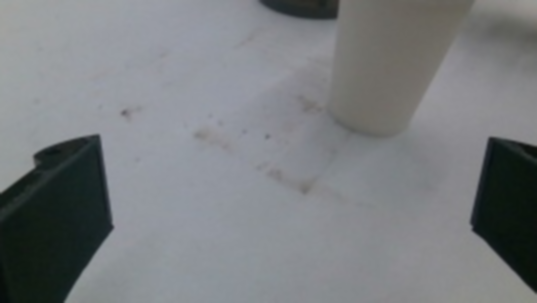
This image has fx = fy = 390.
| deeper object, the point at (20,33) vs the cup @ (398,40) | the point at (20,33) |
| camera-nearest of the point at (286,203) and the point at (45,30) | the point at (286,203) |
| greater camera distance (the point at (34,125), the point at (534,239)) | the point at (34,125) |
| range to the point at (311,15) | 36.1 centimeters |
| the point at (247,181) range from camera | 19.8 centimeters |
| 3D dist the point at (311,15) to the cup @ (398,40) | 18.8 centimeters |
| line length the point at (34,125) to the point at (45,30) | 13.0 centimeters |
